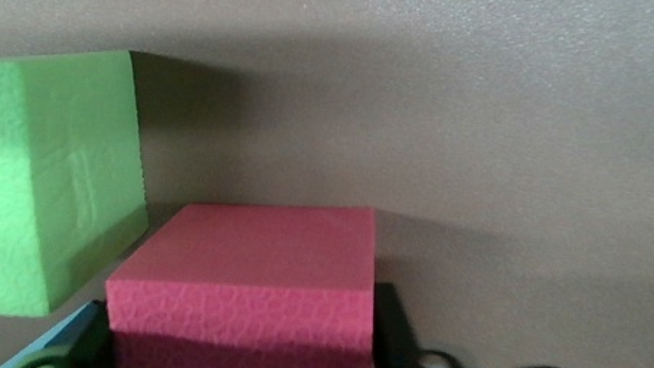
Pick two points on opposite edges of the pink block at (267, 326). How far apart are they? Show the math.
Actual size ≈ 5.8 cm
Opposite edges: (111, 326), (370, 326)
Apparent size = 370 - 111 = 259 px
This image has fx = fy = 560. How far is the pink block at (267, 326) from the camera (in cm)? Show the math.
Distance = focal length * actual size / apparent size = 560 * 5.8 / 259 = 12.5 cm
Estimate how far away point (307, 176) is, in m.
0.174
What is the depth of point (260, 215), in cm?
16.8
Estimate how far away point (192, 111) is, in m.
0.177
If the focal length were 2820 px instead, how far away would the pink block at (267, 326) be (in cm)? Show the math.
Distance = focal length * actual size / apparent size = 2820 * 5.8 / 259 = 63.2 cm
